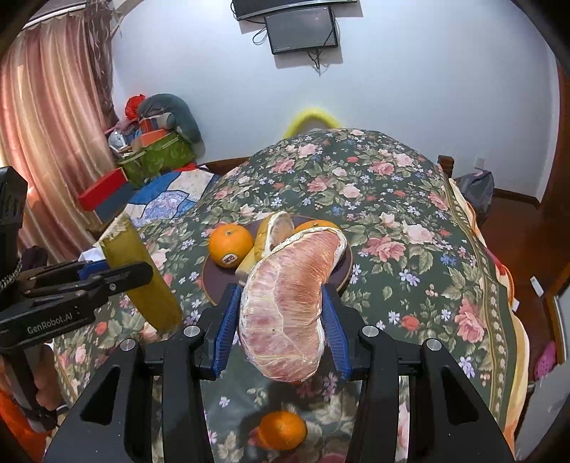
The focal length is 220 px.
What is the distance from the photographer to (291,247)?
4.98 inches

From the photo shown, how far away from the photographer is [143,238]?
422 millimetres

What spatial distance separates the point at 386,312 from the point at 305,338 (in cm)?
15.1

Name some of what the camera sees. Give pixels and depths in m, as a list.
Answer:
- counter (410, 214): 0.327 m
- pomelo segment (289, 306): 0.101 m
- plate (214, 281): 0.269 m

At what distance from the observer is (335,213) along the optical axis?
1.244ft

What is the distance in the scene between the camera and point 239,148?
1553 millimetres

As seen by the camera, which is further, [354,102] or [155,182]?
[354,102]

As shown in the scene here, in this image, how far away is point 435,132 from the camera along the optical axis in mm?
1049

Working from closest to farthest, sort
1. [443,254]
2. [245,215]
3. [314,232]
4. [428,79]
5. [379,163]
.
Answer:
[314,232], [443,254], [245,215], [379,163], [428,79]

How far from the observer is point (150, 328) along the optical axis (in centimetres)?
22.8

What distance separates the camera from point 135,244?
14.9 cm

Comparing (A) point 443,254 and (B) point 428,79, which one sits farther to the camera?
(B) point 428,79

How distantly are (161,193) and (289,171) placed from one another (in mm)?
714

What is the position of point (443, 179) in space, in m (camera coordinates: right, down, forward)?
(0.398, -0.138, 0.411)

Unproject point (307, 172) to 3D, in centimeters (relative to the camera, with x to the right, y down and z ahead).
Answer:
(6.5, -14.1, 47.1)

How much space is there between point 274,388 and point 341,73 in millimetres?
1447

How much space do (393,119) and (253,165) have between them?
1067 millimetres

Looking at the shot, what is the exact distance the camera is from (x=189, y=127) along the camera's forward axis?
1412 mm
